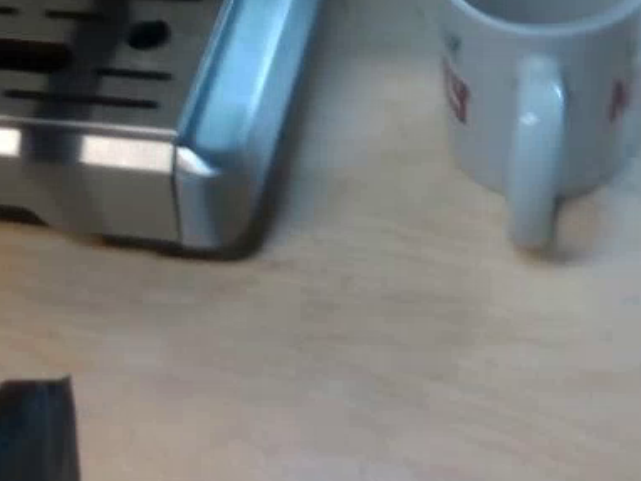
Along the camera's viewing axis, the point at (269, 198) is 443 mm out.
The camera is separated from the point at (526, 429) by 367 mm.
Between the point at (391, 15) and the point at (89, 186), the greater distance from the camera belongs to the point at (391, 15).
The camera's distance to the point at (193, 51) comes out to 419 mm.
The scene depth at the point at (344, 168) is 447 mm.
In this image, the depth of the point at (527, 2) is roughly 428 mm.
